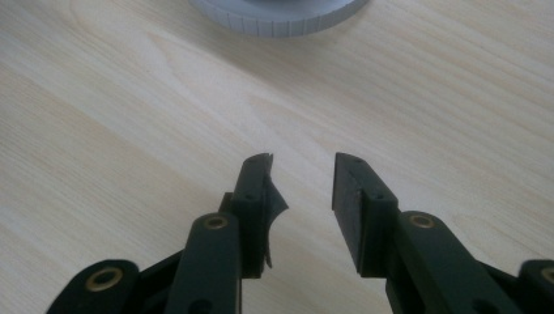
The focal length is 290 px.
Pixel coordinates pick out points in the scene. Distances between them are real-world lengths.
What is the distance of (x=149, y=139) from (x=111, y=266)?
0.13 meters

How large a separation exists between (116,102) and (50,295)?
115 millimetres

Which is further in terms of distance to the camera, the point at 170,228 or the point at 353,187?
the point at 170,228

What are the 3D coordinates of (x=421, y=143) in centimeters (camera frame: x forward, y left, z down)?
(17.4, -8.9, -0.8)

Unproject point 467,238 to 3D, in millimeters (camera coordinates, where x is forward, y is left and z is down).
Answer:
(161, -109, 47)

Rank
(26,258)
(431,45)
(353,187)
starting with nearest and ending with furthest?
(353,187)
(26,258)
(431,45)

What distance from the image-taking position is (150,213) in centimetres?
16.4

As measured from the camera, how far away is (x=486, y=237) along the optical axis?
0.530 ft

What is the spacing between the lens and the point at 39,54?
18.8 cm

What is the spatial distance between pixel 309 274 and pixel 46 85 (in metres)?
0.20

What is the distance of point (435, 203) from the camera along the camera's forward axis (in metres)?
0.17

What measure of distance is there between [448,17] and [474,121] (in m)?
0.08

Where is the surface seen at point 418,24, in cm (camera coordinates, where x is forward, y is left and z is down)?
(19.4, -9.8, -9.1)

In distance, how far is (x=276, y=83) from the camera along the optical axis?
18.3 centimetres

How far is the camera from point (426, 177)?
0.556 feet

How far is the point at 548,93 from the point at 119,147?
0.902 ft

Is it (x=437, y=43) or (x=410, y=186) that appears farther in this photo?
(x=437, y=43)

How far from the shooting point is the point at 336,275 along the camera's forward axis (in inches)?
6.18

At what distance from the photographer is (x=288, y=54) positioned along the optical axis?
18.8cm

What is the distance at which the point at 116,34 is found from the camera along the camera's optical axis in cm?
19.1

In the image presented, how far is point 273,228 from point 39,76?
0.592 ft

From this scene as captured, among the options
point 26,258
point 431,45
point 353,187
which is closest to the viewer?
point 353,187

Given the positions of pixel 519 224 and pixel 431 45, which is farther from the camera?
pixel 431 45
